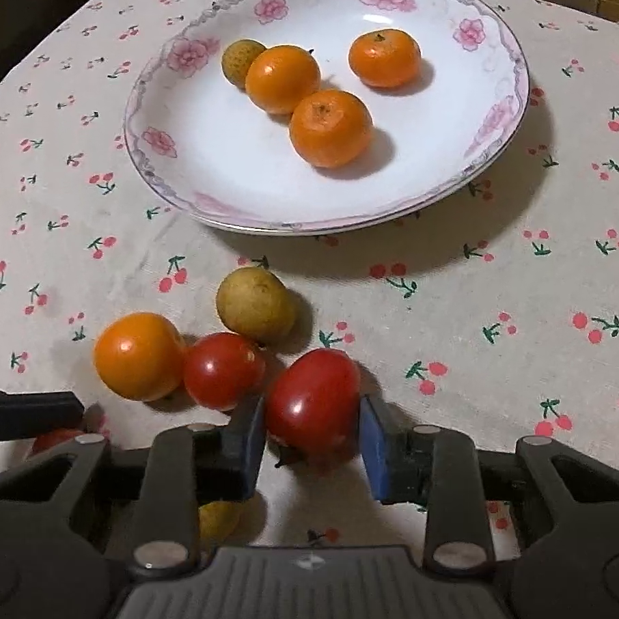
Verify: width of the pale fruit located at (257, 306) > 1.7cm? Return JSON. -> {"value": true}
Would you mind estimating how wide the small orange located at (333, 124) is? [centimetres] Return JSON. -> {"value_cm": 3.5}
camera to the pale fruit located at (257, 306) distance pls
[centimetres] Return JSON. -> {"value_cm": 17.8}
